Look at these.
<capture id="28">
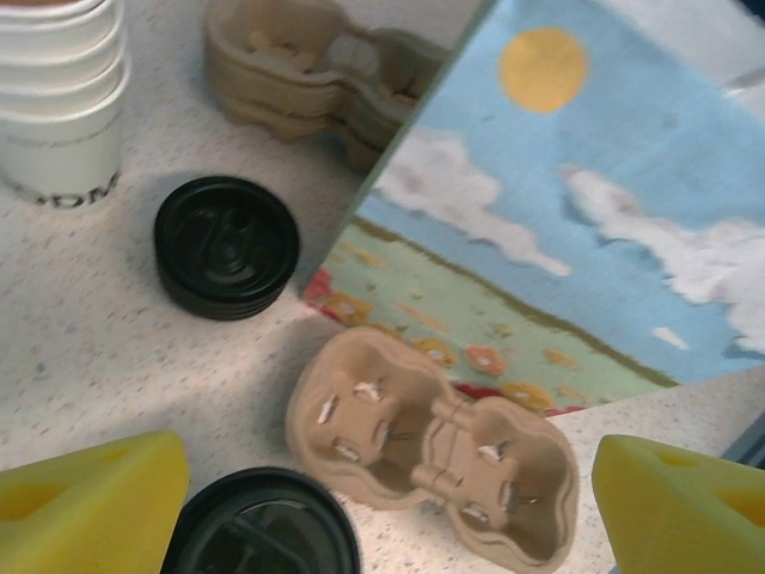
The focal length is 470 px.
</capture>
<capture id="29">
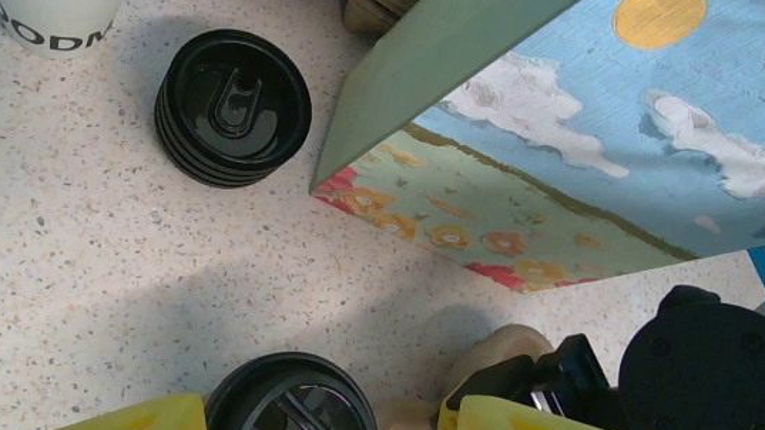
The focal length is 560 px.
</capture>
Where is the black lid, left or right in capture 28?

left

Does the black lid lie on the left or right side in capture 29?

left

